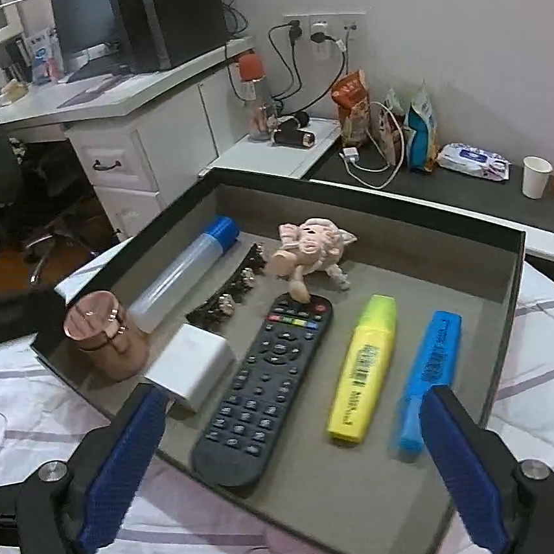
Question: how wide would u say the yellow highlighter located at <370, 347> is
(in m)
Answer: 0.027

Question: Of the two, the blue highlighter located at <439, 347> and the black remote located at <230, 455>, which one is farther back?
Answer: blue highlighter

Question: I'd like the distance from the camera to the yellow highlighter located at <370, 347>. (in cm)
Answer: 24.4

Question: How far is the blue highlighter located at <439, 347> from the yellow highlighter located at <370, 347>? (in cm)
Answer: 4.4

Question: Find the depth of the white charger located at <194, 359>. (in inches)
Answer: 9.9

